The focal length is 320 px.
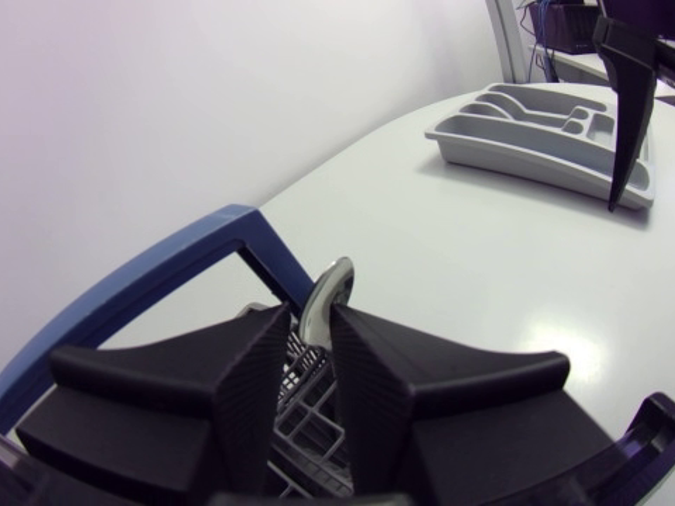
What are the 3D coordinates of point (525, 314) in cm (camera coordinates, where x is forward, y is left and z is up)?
(24.6, -16.8, -5.7)

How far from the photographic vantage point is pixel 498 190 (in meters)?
0.384

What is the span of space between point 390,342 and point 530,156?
15.16 inches

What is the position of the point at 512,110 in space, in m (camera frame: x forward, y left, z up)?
(0.493, -0.338, 0.259)

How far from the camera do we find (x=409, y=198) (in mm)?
439

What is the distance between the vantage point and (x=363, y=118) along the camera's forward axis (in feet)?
2.277

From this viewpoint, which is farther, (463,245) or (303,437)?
(463,245)

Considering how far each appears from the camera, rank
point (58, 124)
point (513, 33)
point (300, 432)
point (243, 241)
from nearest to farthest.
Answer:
point (243, 241), point (300, 432), point (58, 124), point (513, 33)

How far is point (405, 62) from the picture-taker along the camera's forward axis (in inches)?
28.33

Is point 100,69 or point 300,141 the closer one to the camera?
point 100,69

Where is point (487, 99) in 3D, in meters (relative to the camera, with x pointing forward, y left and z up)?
(0.517, -0.297, 0.289)

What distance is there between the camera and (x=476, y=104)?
49.1cm

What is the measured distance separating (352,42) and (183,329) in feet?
2.173

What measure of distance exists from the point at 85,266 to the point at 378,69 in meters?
0.756

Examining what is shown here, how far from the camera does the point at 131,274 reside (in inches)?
2.78

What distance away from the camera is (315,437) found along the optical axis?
122mm

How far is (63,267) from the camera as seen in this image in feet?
1.276

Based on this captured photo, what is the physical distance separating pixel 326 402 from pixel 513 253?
26.2cm

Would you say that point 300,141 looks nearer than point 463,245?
No

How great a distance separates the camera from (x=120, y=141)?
396 mm

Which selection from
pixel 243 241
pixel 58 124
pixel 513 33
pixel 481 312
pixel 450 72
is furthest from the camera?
pixel 450 72

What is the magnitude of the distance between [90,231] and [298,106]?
456mm
